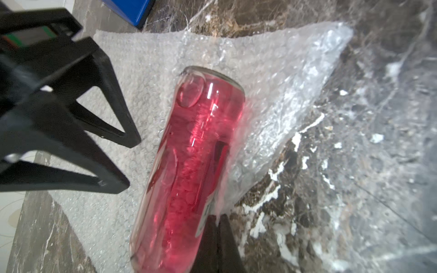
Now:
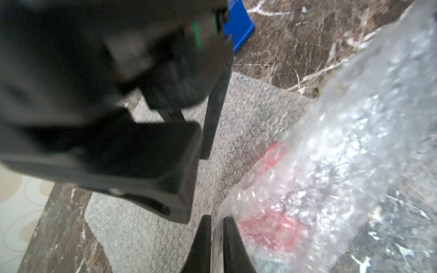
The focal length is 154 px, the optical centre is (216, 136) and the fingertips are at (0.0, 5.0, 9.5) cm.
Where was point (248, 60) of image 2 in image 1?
[156, 17]
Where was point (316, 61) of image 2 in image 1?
[198, 3]
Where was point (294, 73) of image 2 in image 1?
[184, 18]
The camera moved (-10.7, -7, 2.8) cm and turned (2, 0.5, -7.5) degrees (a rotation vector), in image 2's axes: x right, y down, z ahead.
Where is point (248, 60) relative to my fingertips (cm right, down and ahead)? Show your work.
Same point in image 1: (156, 17)
Lens distortion: small
Corrected for the turn = (156, 17) rotated by (-2, -0.5, 7.5) degrees = (171, 18)
Disparity in x = 171 − 248 = -77 px
Pixels from centre = 171 − 216 = -45 px
Depth = (focal length × move right − pixels from centre × move ahead) / disparity = (154 × (-10.7) − (-45) × 2.8) / (-77) = (-1647.8 − (-126)) / (-77) = -1521.8 / (-77) = 19.8 cm
Right of the camera ≈ 4.1 cm
Down from the camera ≈ -9.1 cm
From the fingertips = (right, down, depth) − fingertips = (4.1, -9.1, 19.8) − (0.0, 5.0, 9.5) = (4.1, -14.1, 10.3) cm
Between the fingers? no
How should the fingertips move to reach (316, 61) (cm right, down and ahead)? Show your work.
Same point in image 1: (198, 3)
Lens distortion: small
Corrected for the turn = (198, 3) rotated by (-2, -0.5, 7.5) degrees = (214, 11)
Disparity in x = 214 − 316 = -102 px
Pixels from centre = 214 − 216 = -2 px
Depth = (focal length × move right − pixels from centre × move ahead) / disparity = (154 × (-10.7) − (-2) × 2.8) / (-102) = (-1647.8 − (-5.6)) / (-102) = -1642.2 / (-102) = 16.1 cm
Right of the camera ≈ 10.4 cm
Down from the camera ≈ -7.3 cm
From the fingertips = (right, down, depth) − fingertips = (10.4, -7.3, 16.1) − (0.0, 5.0, 9.5) = (10.4, -12.3, 6.6) cm
Between the fingers? no
